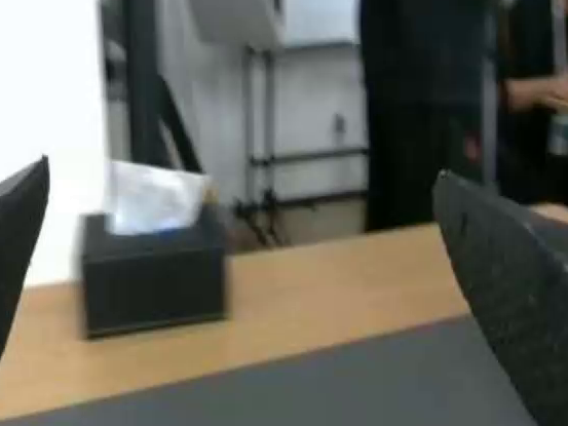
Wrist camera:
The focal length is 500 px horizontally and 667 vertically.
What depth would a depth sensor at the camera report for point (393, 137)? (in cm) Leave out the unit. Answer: 137
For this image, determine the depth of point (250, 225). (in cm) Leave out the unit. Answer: 279
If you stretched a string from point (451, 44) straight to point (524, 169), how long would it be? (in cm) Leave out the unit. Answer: 100
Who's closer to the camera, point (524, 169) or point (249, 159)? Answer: point (524, 169)
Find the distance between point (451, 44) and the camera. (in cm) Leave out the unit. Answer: 125
